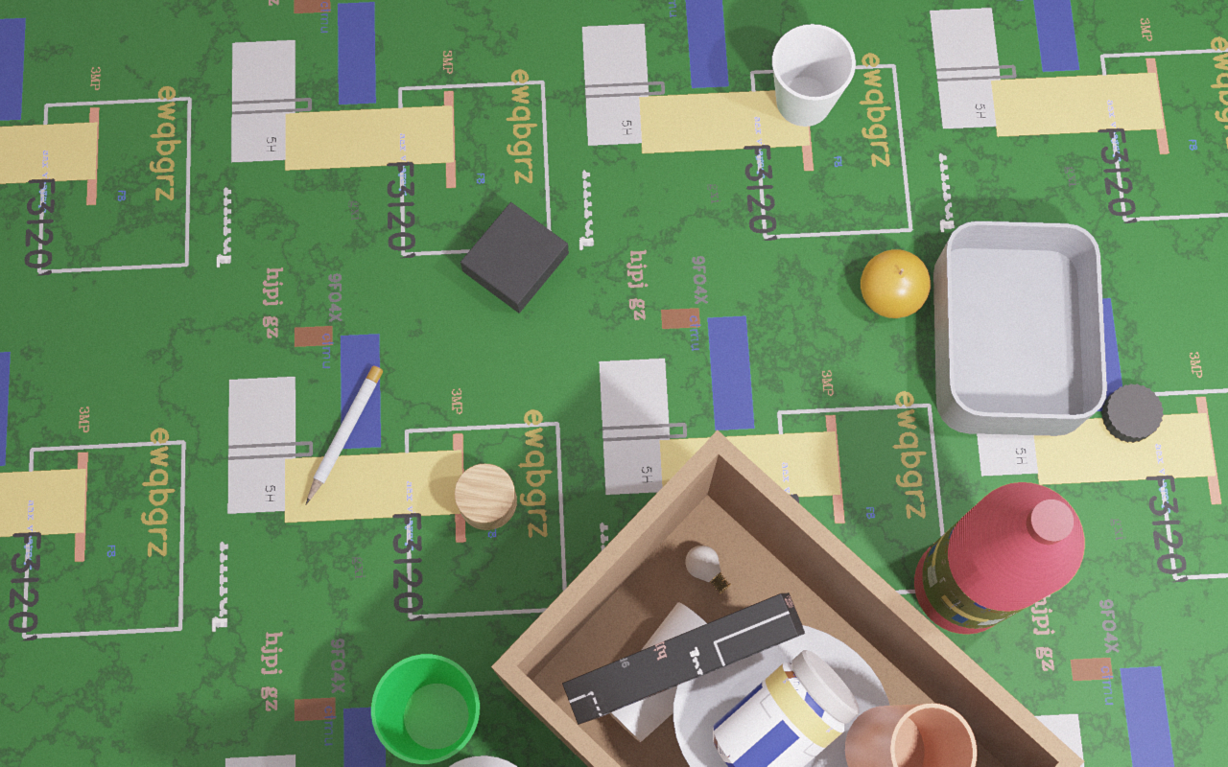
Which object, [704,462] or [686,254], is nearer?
[704,462]

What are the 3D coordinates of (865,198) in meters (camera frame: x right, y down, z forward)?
(0.238, -0.175, 1.579)

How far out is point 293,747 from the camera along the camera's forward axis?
1.445m

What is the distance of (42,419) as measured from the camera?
1522 millimetres

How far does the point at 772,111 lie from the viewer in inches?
63.08

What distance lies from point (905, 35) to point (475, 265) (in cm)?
47.9

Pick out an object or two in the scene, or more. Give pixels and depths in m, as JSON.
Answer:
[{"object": "cylinder", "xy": [485, 497], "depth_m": 1.464}, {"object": "cap", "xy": [1132, 413], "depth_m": 1.504}]

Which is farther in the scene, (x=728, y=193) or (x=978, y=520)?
(x=728, y=193)

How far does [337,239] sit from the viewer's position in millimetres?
1568

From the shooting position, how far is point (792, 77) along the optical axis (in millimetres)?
1603

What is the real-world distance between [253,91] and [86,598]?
1.653 ft

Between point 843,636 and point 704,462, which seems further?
point 843,636

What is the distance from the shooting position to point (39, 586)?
148.2 centimetres

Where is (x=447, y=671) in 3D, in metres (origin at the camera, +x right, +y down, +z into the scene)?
(-0.140, 0.243, 1.406)

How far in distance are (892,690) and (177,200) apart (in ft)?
2.624

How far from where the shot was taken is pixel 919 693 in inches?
57.25

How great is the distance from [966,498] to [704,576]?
9.87 inches

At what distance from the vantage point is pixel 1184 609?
4.844ft
